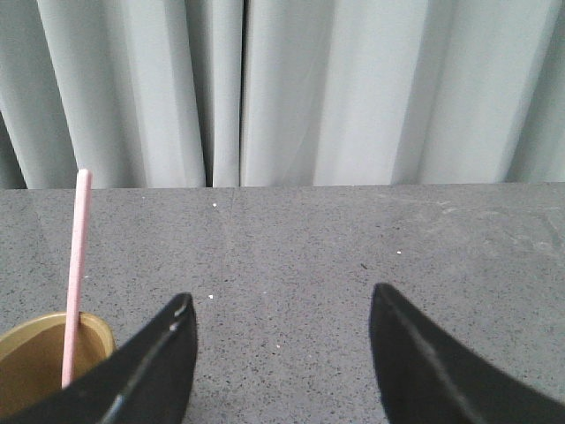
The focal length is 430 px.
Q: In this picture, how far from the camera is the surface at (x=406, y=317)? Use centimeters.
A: Around 9.2 centimeters.
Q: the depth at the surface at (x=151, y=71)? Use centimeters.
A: Looks like 58.4 centimeters.
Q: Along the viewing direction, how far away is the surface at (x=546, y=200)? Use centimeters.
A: Looks like 64.0 centimeters.
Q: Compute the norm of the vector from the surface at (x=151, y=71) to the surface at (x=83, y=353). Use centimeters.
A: roughly 40.1 centimeters
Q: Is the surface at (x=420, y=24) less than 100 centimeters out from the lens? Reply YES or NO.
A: YES
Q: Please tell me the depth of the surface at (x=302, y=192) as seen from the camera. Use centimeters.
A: The depth is 65.8 centimeters.
